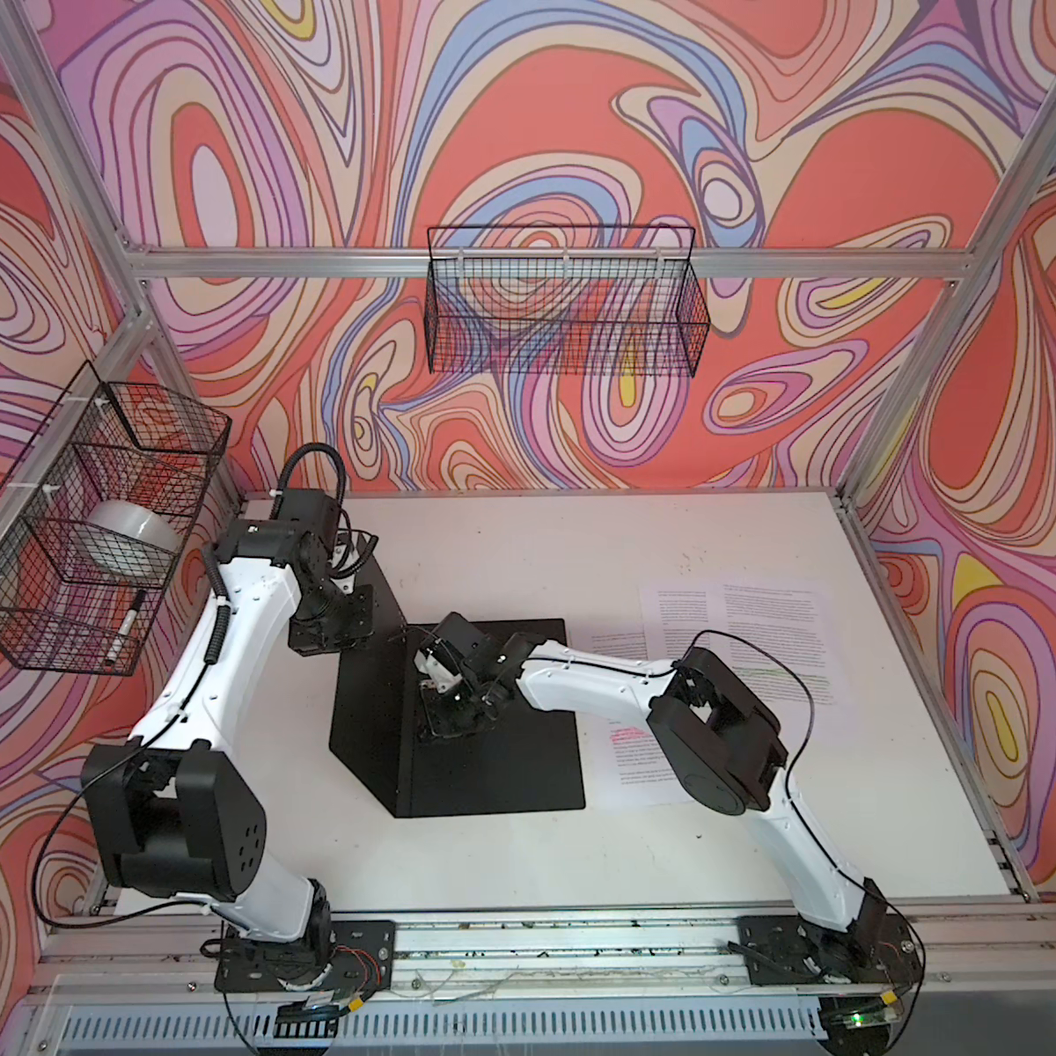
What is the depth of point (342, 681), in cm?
72.0
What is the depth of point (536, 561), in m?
1.147
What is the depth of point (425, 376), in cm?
109.3
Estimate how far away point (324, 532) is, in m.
0.682
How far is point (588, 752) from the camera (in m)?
0.910
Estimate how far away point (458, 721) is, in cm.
82.6
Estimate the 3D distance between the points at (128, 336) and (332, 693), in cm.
60.8
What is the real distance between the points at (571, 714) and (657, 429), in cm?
66.3
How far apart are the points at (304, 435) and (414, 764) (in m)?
0.628
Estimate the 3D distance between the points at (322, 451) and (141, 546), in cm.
22.4
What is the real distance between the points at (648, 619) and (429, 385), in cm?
54.0
